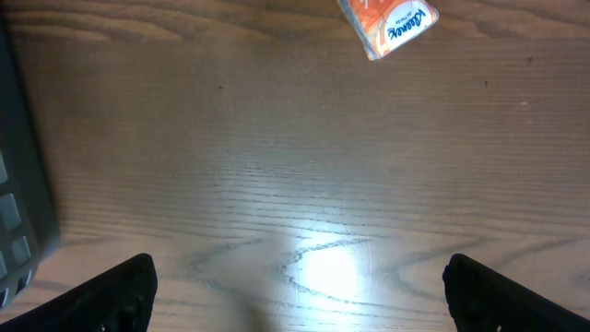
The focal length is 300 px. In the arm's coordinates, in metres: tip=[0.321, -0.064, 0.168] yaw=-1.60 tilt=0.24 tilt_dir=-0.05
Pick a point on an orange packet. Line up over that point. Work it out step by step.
Orange packet: at (389, 24)
Going straight down, the gripper lands at: (295, 161)
Offset right in the image: about 0.065 m
Offset up in the image: about 0.107 m
Image right, in the arm's axes = (cos(yaw), sin(yaw)) = (cos(-1.60), sin(-1.60)) = (-0.029, -1.000)
Image up, in the arm's axes = (-sin(yaw), cos(yaw)) = (1.000, -0.029)
Move = offset right * image right + offset up * image up = 0.065 * (-0.029, -1.000) + 0.107 * (1.000, -0.029) = (0.105, -0.068) m
Goal = tip + move = (0.321, -0.064) + (0.105, -0.068) = (0.426, -0.132) m
Distance to move = sqrt(0.105^2 + (-0.068)^2) = 0.125 m
Lined up before moving (within 0.02 m)? 0.125 >= 0.02, so no
